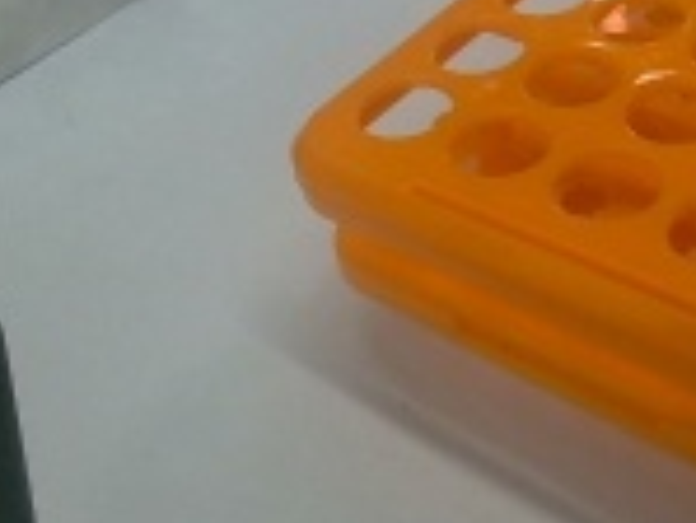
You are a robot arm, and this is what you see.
(1) How far back from the lens is point (119, 394)? Round it. Tell me briefly.
Solution: 0.23 m, roughly.
(2) Please tell me whether point (249, 235) or point (506, 128) is farther from the camera. Tell me briefly.
Solution: That's point (249, 235).
(3) Could you figure out which of point (548, 352) and point (474, 44) is farther away? Tell me briefly.
Solution: The more distant is point (474, 44).
(4) From the camera, how far is point (315, 487)? Round it. Tell me briefly.
Solution: I'd say 0.20 m.
